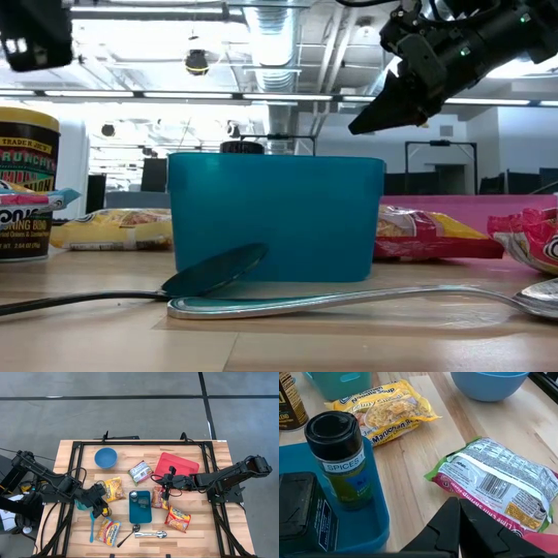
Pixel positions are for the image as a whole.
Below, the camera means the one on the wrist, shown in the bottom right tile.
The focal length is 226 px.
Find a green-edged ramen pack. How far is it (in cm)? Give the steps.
Location: (504, 482)
Edge pixels: (454, 452), (552, 512)
Apparent size = √((552 − 454)² + (512 − 452)²) = 115 px
True size ≈ 13.1 cm
Distance from the camera = focal length × true size / apparent size = 226 × 13.1 / 115 = 25.7 cm
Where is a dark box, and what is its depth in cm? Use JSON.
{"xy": [295, 513], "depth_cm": 16.2}
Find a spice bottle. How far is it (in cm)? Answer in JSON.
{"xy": [341, 457], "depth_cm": 19.3}
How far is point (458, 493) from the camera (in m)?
0.258
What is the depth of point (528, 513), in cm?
23.9
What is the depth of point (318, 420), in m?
0.194
